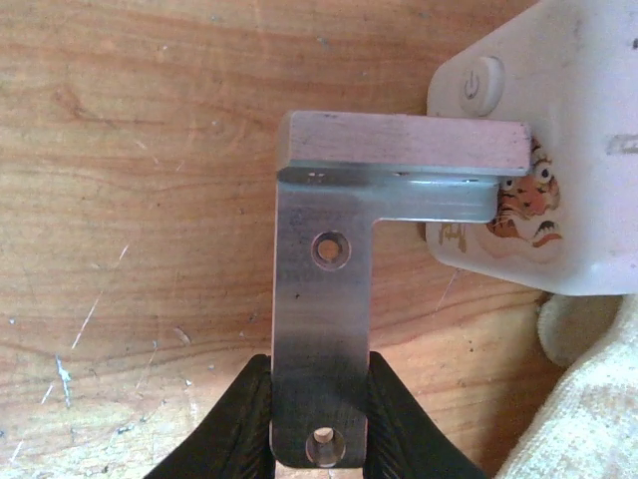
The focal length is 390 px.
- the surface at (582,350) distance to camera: 0.114 meters
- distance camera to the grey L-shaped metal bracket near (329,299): 0.078 meters
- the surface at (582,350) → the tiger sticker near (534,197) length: 0.071 meters
